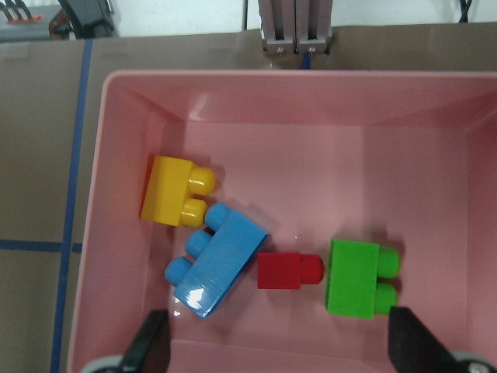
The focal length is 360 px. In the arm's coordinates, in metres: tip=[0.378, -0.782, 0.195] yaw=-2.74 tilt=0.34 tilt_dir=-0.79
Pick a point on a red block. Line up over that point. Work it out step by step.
Red block: at (280, 270)
Spot straight below the gripper: (288, 288)
Error right in the image ≈ -0.006 m
Error up in the image ≈ 0.016 m
Image right, in the arm's axes = (cos(yaw), sin(yaw)) = (cos(-2.74), sin(-2.74)) = (-0.920, -0.391)
Image up, in the arm's axes = (-sin(yaw), cos(yaw)) = (0.391, -0.920)
Move = error right × image right + error up × image up = -0.006 × (-0.920, -0.391) + 0.016 × (0.391, -0.920) = (0.012, -0.012) m
Target = tip + move = (0.378, -0.782) + (0.012, -0.012) = (0.390, -0.794) m
Length of the move = √(0.012² + (-0.012)²) = 0.017 m
Lined up already (within 0.02 m)? 0.017 < 0.02, so yes
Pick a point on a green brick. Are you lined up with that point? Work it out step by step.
Green brick: at (356, 266)
Spot straight below the gripper: (288, 288)
Error right in the image ≈ 0.058 m
Error up in the image ≈ 0.018 m
Image right, in the arm's axes = (cos(yaw), sin(yaw)) = (cos(-2.74), sin(-2.74)) = (-0.920, -0.391)
Image up, in the arm's axes = (-sin(yaw), cos(yaw)) = (0.391, -0.920)
Move = error right × image right + error up × image up = 0.058 × (-0.920, -0.391) + 0.018 × (0.391, -0.920) = (-0.046, -0.039) m
Target = tip + move = (0.378, -0.782) + (-0.046, -0.039) = (0.332, -0.821) m
Length of the move = √((-0.046)² + (-0.039)²) = 0.060 m
Lined up (within 0.02 m)? 0.060 ≥ 0.02, so no
